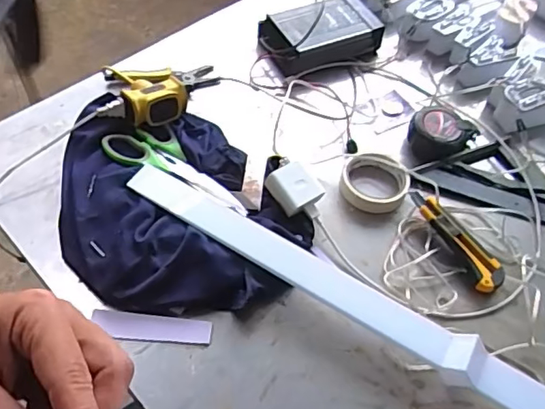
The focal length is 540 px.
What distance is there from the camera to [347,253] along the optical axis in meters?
0.690

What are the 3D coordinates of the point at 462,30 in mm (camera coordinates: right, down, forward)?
(317, -290, 915)

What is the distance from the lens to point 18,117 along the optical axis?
31.53 inches

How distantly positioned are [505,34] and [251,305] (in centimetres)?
65.6

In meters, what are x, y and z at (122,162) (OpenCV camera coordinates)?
(-0.200, -0.056, 0.724)

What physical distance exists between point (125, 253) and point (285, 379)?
23.3 centimetres

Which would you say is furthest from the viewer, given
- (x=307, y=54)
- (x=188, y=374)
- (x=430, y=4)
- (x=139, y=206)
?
(x=430, y=4)

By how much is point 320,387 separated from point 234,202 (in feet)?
0.803

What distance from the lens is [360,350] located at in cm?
61.1

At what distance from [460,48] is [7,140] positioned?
0.717 meters

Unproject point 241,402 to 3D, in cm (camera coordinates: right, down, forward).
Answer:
(-3.4, 21.4, 58.7)

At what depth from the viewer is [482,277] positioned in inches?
26.14

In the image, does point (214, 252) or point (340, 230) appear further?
point (340, 230)

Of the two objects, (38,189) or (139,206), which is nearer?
(139,206)

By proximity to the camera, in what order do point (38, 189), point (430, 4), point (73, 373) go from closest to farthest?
point (73, 373) → point (38, 189) → point (430, 4)

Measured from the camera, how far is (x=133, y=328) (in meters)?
0.605

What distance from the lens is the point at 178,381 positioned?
59.3 centimetres

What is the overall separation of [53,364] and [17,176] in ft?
1.786

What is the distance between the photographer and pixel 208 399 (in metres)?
0.587

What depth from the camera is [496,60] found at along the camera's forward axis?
0.879m

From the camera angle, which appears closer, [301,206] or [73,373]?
[73,373]

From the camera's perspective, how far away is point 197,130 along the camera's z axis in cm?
78.2

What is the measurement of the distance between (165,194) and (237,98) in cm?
23.7
